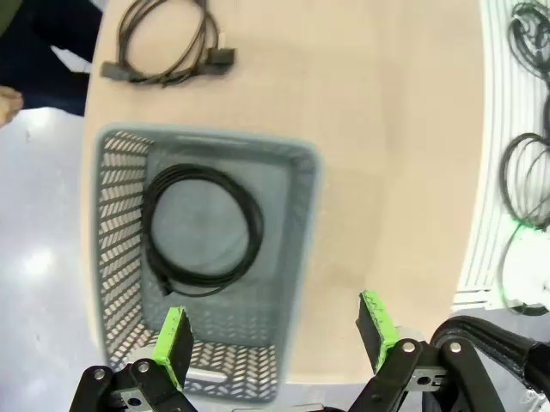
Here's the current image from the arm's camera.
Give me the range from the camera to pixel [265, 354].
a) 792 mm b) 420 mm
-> b)
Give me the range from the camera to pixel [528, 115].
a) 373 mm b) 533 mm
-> b)
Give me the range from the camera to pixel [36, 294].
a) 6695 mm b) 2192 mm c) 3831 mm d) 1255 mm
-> d)
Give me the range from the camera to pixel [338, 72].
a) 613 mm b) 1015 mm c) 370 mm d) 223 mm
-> c)
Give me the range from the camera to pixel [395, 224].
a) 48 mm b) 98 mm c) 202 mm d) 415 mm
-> d)
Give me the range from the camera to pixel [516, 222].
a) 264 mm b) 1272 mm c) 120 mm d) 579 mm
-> d)
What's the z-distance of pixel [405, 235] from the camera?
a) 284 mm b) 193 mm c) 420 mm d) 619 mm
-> c)
